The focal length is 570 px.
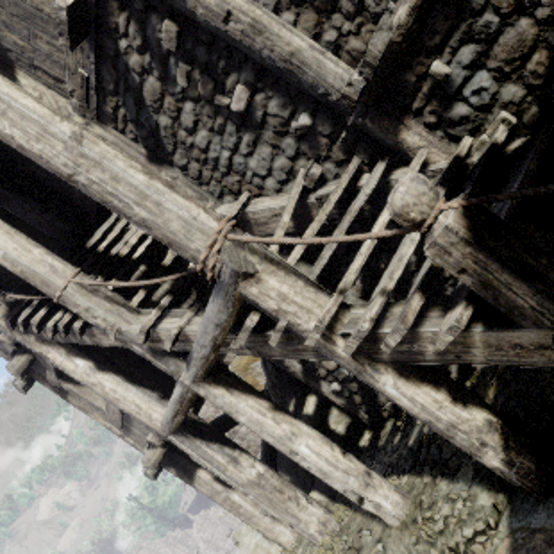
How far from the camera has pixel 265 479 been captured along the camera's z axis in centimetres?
820

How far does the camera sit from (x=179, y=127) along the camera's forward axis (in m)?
7.10

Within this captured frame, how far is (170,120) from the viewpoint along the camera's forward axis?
7.10 metres

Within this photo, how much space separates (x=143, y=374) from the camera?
8.57 meters

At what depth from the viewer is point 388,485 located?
6.37 meters

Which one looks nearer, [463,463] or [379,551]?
[463,463]

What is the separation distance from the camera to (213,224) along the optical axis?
178 inches

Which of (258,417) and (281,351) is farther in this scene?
(258,417)

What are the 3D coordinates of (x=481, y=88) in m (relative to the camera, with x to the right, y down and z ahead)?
(1.65, -1.46, 4.96)

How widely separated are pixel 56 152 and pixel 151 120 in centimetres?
282

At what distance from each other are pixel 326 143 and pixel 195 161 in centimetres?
190

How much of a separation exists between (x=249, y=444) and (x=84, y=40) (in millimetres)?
20271

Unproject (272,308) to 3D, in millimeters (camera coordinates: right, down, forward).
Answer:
(-35, 271, 4489)

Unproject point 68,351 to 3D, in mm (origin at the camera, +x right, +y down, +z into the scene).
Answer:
(-3064, 1132, 8368)

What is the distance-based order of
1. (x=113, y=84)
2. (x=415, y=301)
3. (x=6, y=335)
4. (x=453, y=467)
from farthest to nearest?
(x=6, y=335) → (x=113, y=84) → (x=453, y=467) → (x=415, y=301)

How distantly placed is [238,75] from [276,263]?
8.39ft

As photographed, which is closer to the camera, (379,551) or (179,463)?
(379,551)

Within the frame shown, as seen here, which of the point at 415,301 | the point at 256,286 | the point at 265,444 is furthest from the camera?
the point at 265,444

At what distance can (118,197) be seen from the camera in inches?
179

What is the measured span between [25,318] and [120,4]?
4113mm

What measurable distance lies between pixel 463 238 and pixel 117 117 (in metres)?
5.56

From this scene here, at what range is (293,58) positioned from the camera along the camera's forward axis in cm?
559

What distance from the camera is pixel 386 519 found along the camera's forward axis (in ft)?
20.6
